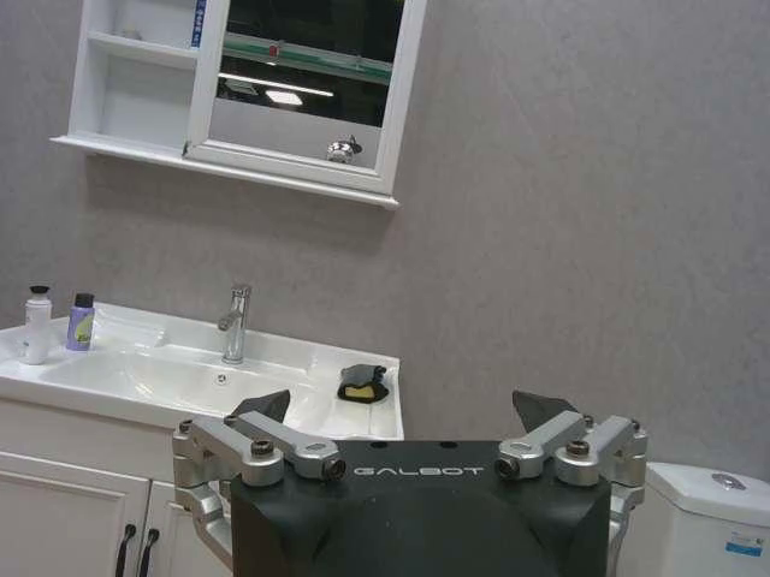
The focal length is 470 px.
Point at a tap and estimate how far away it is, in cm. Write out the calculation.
Position in the image: (231, 323)
Opposite edges: (227, 363), (237, 284)
Span in the image = sqrt((237 - 227)^2 + (363 - 284)^2) = 80 px
Real span: about 19.3 cm
Depth = focal length * real span / span in the image = 470 * 19.3 / 80 = 113.4 cm
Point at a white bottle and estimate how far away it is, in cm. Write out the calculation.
Position in the image: (39, 307)
Opposite edges: (34, 363), (41, 286)
Span in the image = sqrt((41 - 34)^2 + (363 - 286)^2) = 77 px
Real span: about 14.6 cm
Depth = focal length * real span / span in the image = 470 * 14.6 / 77 = 89.1 cm
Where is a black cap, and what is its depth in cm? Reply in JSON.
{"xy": [84, 299], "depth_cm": 99.0}
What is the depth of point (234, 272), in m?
1.178
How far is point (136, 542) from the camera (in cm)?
75.5
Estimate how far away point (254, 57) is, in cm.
104.9
